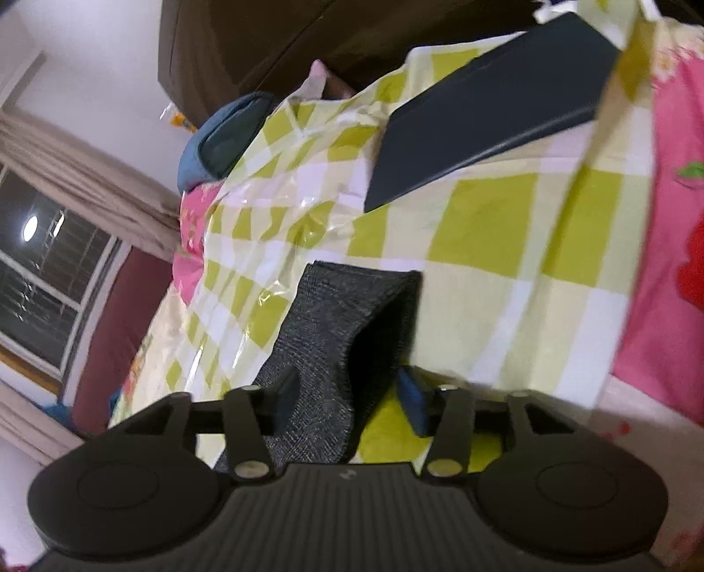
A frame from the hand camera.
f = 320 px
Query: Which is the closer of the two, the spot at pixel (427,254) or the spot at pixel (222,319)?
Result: the spot at pixel (427,254)
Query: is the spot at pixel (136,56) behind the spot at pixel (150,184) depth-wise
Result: no
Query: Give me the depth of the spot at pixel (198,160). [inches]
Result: 21 in
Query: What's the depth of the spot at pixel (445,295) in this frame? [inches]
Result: 6 in
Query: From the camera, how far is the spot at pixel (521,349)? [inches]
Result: 5 in
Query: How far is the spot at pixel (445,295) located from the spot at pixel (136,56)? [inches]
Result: 80 in
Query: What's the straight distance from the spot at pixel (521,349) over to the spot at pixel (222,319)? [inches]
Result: 17 in
